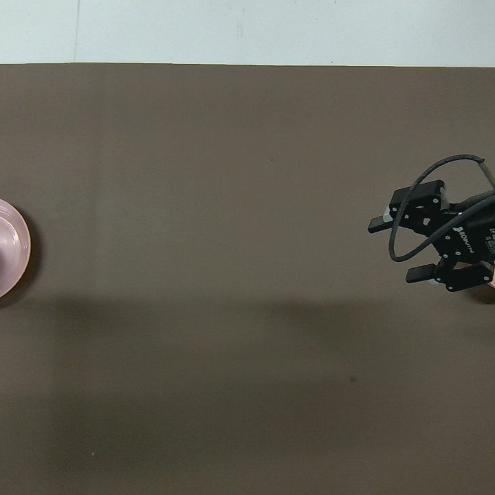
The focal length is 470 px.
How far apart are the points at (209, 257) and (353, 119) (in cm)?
38.7
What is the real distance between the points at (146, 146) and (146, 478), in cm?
60.2
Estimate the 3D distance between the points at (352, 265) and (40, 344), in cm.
58.4
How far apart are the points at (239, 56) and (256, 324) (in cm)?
52.6
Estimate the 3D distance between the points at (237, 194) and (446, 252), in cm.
44.6
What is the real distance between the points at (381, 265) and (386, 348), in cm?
15.2
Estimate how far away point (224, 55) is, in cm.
93.5
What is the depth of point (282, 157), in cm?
90.5
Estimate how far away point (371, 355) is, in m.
0.85
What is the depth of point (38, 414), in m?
0.82
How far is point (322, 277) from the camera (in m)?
0.88
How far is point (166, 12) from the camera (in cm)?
94.5
